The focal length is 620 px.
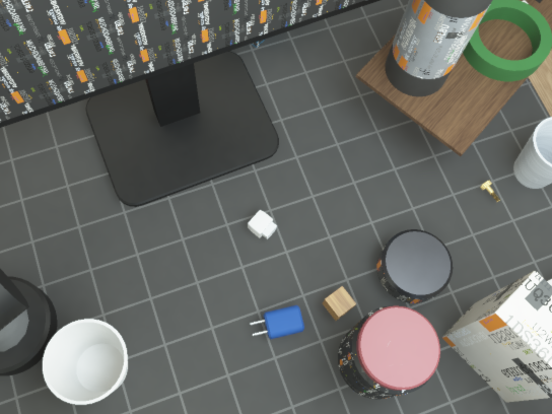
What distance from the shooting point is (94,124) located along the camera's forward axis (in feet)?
2.611

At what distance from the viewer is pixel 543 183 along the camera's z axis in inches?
30.69

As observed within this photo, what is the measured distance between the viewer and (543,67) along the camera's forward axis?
1.670m

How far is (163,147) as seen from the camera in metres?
0.789

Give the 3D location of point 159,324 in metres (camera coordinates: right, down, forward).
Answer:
(-0.136, 0.138, 0.723)

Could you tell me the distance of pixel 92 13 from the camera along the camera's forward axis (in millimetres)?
547

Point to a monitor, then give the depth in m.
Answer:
[127,38], 0.596 m

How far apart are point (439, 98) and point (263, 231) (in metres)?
0.265

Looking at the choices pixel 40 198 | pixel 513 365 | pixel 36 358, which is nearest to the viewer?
pixel 513 365

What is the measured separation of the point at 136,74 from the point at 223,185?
19.1cm

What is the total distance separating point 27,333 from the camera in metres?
0.678

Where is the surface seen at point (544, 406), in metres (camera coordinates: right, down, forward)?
(0.309, 0.230, 0.714)

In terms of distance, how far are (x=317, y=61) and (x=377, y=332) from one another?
411 mm

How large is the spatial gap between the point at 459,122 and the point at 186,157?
337 millimetres

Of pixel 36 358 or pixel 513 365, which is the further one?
pixel 36 358

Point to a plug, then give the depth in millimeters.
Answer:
(282, 322), 710 millimeters

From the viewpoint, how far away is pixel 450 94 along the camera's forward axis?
744 millimetres

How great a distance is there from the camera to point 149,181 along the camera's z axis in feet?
2.536
